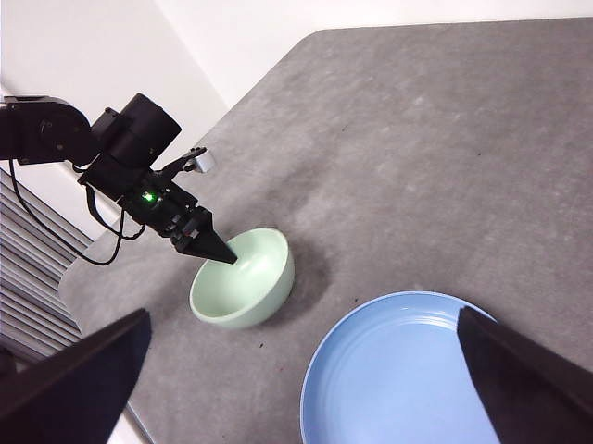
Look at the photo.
Estimate the left/right move needed to align the gripper with the bowl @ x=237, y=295.
8.5cm to the left
How far past the fingertips, in the pointing direction, is the bowl?
About 35.8cm
To aim at the plate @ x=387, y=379, where should the TCP go, across and up or down?
7.7cm to the right, 20.5cm down
How deep is the plate relative to the fingertips, in the gripper's pointing direction?
About 20.3cm
